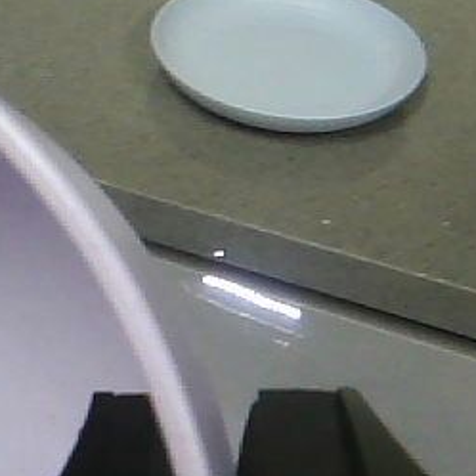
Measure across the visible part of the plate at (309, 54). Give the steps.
Physical size ≈ 22.4 cm
Edge pixels: (155, 54), (425, 54)
Size in pixels = 425 - 155 = 270 px
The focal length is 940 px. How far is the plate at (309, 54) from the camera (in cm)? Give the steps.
Depth = focal length · physical size / size in pixels = 940 · 22.4 / 270 = 78.0 cm
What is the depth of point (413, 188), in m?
0.688
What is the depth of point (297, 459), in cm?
10.2
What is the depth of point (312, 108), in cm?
74.3
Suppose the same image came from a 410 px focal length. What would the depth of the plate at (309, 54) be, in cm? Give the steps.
Depth = focal length · physical size / size in pixels = 410 · 22.4 / 270 = 34.0 cm
